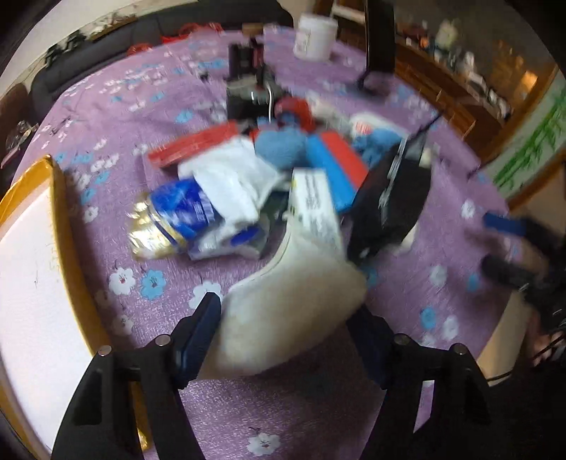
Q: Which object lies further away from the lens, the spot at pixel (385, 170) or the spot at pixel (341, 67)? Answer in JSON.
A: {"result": "spot at pixel (341, 67)"}
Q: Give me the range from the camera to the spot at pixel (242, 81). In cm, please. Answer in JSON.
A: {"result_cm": 18.0}
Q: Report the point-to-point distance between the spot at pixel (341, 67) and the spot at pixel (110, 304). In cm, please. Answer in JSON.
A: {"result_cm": 56.3}
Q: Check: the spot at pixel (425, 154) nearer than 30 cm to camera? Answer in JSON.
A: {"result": true}
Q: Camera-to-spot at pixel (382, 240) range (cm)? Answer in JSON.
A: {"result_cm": 12.6}
